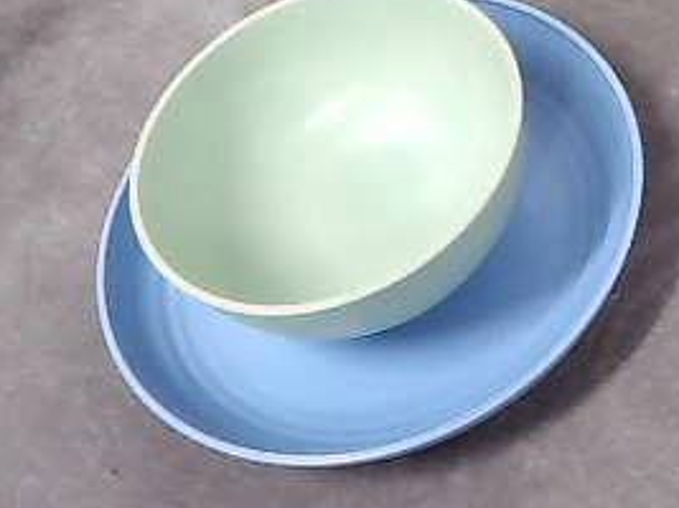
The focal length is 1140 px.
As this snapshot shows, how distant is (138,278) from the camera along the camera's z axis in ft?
1.389

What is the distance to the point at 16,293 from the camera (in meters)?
0.474

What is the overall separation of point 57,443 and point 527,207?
0.626 feet

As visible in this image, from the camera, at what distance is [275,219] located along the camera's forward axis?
0.426 meters

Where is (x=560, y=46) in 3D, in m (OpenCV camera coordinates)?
(0.080, -0.075, 0.415)

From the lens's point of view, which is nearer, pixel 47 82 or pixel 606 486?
pixel 606 486

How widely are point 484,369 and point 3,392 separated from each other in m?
0.192

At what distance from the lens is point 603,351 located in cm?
36.6

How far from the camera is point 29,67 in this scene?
548mm

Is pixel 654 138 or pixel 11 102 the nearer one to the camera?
pixel 654 138

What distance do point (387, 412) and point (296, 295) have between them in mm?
57

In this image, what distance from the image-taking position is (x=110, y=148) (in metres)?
0.503

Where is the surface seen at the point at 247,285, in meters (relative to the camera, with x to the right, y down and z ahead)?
(-0.031, 0.011, 0.399)

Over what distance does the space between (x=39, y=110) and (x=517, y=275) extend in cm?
24.9

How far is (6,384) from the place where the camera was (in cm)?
45.0

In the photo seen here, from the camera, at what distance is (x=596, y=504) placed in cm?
33.8

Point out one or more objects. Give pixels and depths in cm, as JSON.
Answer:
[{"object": "plate", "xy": [570, 260], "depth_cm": 38.1}]

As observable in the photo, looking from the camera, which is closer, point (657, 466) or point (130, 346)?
point (657, 466)
